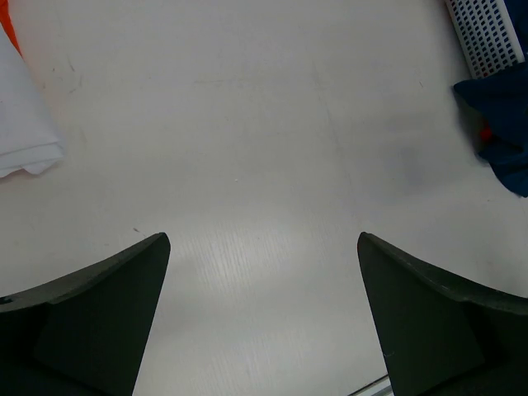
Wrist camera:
What's the along-axis gap between the gripper tips and the white shirt at (24,124)?
approx. 163 mm
The gripper must shift which way to line up with the white shirt at (24,124), left or right?
left
